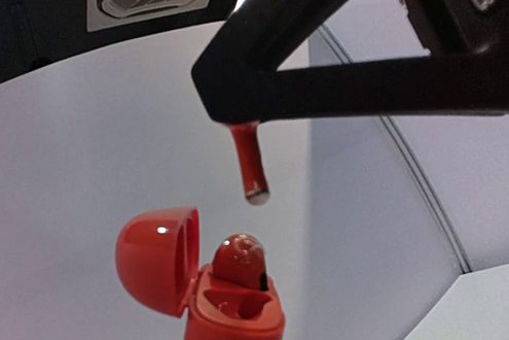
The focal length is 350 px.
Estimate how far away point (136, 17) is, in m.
2.25
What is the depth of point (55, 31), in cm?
197.5
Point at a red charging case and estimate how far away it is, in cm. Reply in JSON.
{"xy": [234, 329], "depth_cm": 6.8}
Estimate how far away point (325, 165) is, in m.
0.81
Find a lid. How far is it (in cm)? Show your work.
Pixel: (156, 255)
Edge pixels: (157, 210), (157, 310)
Apparent span = 310 − 210 = 100 px
Physical span ≈ 2.5 cm
Depth = focal length × physical span / apparent span = 350 × 2.5 / 100 = 8.8 cm
